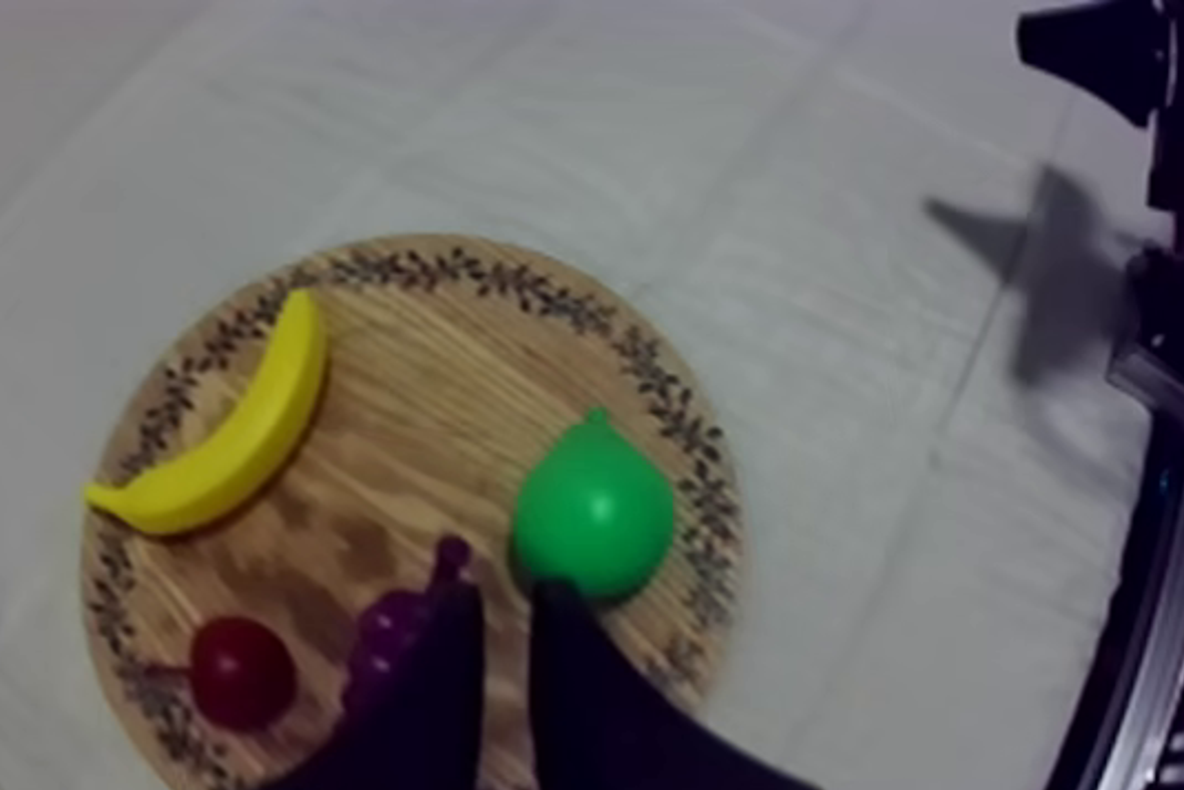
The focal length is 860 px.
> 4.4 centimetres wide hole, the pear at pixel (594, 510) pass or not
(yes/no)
No
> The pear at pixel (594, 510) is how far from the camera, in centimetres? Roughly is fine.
Roughly 34 centimetres from the viewpoint.
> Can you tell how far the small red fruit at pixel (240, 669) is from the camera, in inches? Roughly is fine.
Approximately 14 inches.
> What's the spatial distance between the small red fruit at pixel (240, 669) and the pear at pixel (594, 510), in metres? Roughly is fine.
Close to 0.17 metres.
